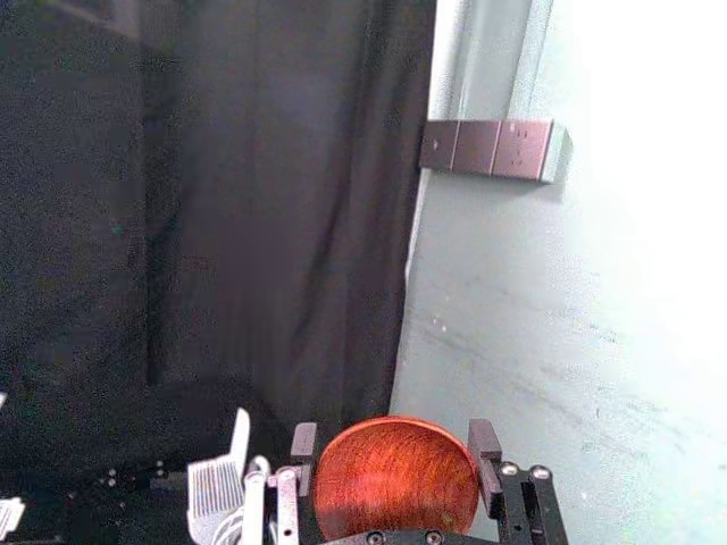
Report the depth value at the spot at [277, 27]. In centimeters, please. Tell me briefly.
Answer:
That's 73.0 cm.
Please tell me the depth of the spot at [304, 376] as seen from the camera. In centimeters, please. Tell me briefly.
Answer:
The spot at [304, 376] sits about 95.5 cm away.
What's the distance to the spot at [331, 387] from the camera position (centimeters)? Tell me briefly.
Answer:
Maybe 97.6 cm.
Work out how far the spot at [683, 474] is from the camera's viewpoint. In centimeters, please. Tell me briefly.
Answer:
Its depth is about 54.8 cm.
For this image, is the camera closer to the spot at [375, 120] or not, when compared with the spot at [662, 466]? (Y/N)
Answer:
N.
Please tell me the depth of the spot at [80, 446] as seen from the camera. In centimeters, please. Tell me briefly.
Answer:
About 65.3 cm.
